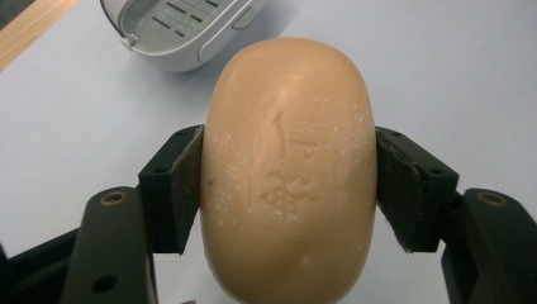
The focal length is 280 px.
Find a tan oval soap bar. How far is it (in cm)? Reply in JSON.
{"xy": [289, 156], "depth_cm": 7.6}
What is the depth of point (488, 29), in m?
0.226
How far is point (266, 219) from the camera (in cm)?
7.4
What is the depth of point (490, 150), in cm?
20.2
